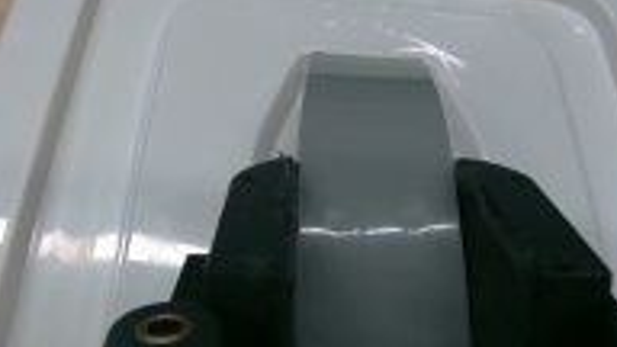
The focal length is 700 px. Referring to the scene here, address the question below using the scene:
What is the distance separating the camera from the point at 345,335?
0.089m

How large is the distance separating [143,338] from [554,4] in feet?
0.548

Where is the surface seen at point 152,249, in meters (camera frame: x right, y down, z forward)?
(-0.032, 0.015, 0.143)

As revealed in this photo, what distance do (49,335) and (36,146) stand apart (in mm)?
44

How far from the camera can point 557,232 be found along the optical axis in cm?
8.1

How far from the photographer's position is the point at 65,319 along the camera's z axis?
129 millimetres

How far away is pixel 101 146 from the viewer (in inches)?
6.34

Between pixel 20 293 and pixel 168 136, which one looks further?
pixel 168 136

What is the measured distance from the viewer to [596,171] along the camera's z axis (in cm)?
16.9

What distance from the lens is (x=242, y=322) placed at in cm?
7.3

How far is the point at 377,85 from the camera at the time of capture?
0.126 m

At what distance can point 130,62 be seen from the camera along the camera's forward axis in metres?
0.173

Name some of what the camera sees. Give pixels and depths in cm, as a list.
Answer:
- grey handle (377, 130): 11.1 cm
- white lid (120, 136): 16.3 cm

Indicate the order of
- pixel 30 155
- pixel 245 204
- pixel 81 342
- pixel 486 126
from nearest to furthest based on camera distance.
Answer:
pixel 245 204
pixel 81 342
pixel 30 155
pixel 486 126

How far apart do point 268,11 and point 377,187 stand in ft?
0.331

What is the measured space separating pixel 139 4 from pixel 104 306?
0.087 metres

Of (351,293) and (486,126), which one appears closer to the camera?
(351,293)

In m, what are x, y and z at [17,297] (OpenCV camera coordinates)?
(-0.055, 0.023, 0.131)
